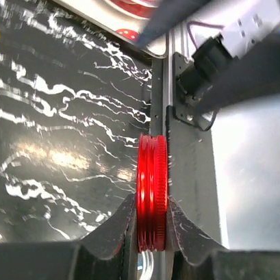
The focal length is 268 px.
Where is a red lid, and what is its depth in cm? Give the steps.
Pixel: (153, 181)
Edges: (136, 193), (168, 193)
Apparent size = 168 - 136 = 32 px
Physical size: about 1.5 cm
Depth = focal length * physical size / apparent size = 268 * 1.5 / 32 = 12.6 cm
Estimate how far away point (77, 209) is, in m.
0.363
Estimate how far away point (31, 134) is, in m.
0.366
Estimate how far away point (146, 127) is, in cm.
49.9
